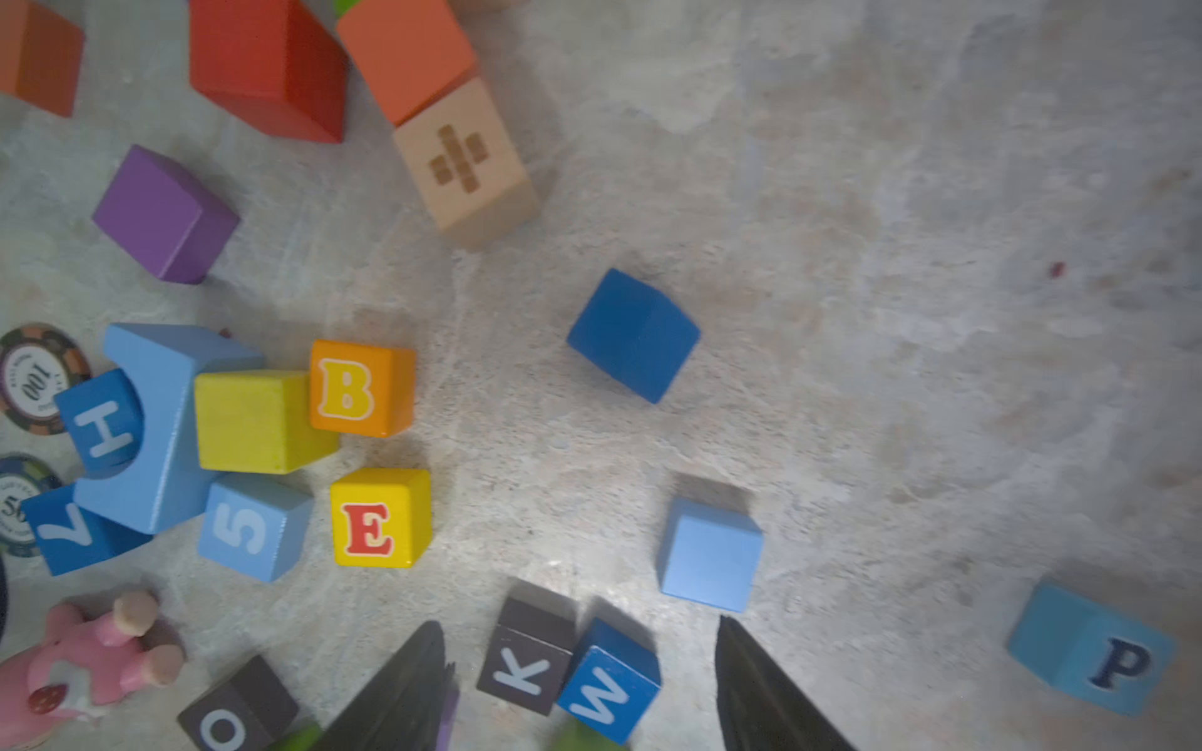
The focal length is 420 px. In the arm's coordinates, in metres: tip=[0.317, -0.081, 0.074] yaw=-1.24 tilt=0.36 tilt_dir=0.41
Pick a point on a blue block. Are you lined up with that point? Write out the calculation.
Blue block: at (636, 335)
Spot straight below the gripper: (592, 515)
Offset right in the picture ≈ 0.014 m
Offset up in the picture ≈ 0.063 m
Picture right, in the arm's axes = (cos(yaw), sin(yaw)) = (cos(-1.24), sin(-1.24)) = (0.325, -0.946)
Picture up, in the arm's axes = (-sin(yaw), cos(yaw)) = (0.946, 0.325)
Move = offset right × picture right + offset up × picture up = 0.014 × (0.325, -0.946) + 0.063 × (0.946, 0.325) = (0.064, 0.007) m
Target = tip + move = (0.317, -0.081) + (0.064, 0.007) = (0.381, -0.074) m
Length of the move = √(0.064² + 0.007²) = 0.064 m
Lined up (within 0.02 m)? 0.064 ≥ 0.02, so no
